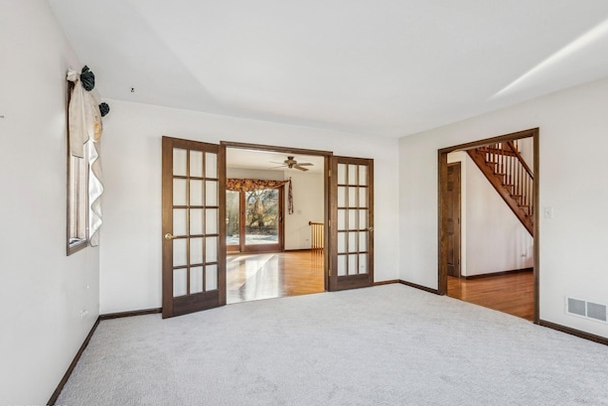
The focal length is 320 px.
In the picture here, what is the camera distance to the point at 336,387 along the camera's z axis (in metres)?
2.25

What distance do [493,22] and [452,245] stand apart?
4.55m

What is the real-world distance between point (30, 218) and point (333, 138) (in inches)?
157

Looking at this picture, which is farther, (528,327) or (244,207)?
(244,207)

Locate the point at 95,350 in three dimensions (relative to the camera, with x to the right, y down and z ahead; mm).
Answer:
(-1820, 1295, 2824)

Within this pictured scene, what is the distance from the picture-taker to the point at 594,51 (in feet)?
8.36

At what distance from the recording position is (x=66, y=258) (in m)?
2.39

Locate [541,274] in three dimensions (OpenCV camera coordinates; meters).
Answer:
(2.62, 0.79, 3.54)

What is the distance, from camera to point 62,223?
2.29m

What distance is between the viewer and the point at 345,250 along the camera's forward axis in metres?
5.13

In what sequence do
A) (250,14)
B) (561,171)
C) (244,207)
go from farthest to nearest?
1. (244,207)
2. (561,171)
3. (250,14)

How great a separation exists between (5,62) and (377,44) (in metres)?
2.25

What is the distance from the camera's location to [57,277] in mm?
2186

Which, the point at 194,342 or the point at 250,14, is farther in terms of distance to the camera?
the point at 194,342

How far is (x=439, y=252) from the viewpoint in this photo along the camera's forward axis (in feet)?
15.7

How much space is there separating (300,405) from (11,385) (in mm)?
1527

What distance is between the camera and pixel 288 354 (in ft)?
9.08

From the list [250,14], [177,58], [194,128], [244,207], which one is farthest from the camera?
[244,207]

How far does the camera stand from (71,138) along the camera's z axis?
235cm

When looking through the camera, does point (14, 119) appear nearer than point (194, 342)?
Yes

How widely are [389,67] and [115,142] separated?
3099 millimetres

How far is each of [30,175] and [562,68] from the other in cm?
407

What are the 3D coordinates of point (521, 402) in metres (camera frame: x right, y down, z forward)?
(1.41, 1.30, 2.08)
